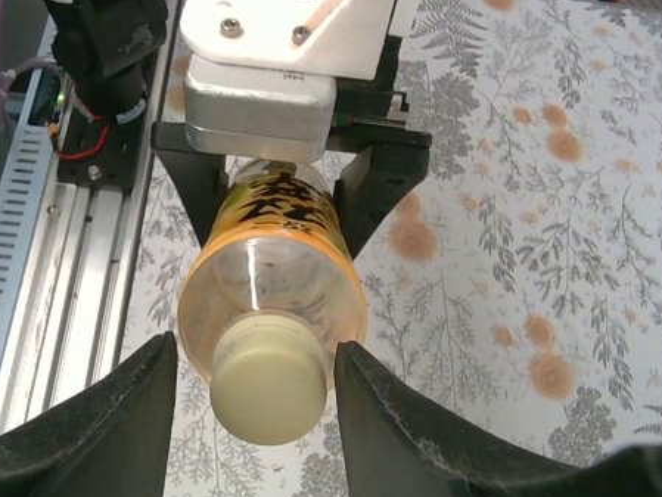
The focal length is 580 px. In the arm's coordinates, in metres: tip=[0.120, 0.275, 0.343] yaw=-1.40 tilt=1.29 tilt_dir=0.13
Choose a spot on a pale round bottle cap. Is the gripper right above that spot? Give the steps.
Pale round bottle cap: pixel (270, 382)
Spot straight below the gripper: (255, 352)
Error right in the image ≈ 0.004 m
Error up in the image ≈ -0.009 m
Image right, in the arm's axes = (cos(yaw), sin(yaw)) = (cos(-1.40), sin(-1.40)) = (0.170, -0.985)
Image up, in the arm's axes = (-sin(yaw), cos(yaw)) = (0.985, 0.170)
Move = error right × image right + error up × image up = 0.004 × (0.170, -0.985) + (-0.009) × (0.985, 0.170) = (-0.008, -0.005) m
New position = tip + move = (0.120, 0.275) + (-0.008, -0.005) = (0.112, 0.270) m
Length of the move = √((-0.008)² + (-0.005)²) = 0.009 m
Lined up (within 0.02 m)? 0.009 < 0.02, so yes
